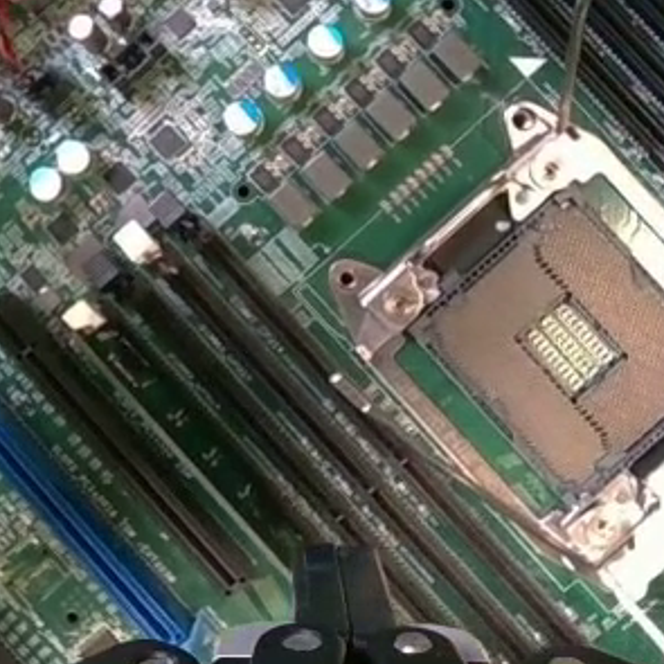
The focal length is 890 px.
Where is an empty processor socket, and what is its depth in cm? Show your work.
Position in the image: (570, 363)
Edge pixels: (488, 255), (660, 437)
Size in the image = sqrt((660 - 488)**2 + (437 - 255)**2) = 250 px
True size ~ 5.9 cm
Depth = focal length * true size / size in the image = 890 * 5.9 / 250 = 21.0 cm
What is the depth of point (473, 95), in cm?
21.3
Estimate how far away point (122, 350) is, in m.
0.209
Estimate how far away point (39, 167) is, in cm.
22.0
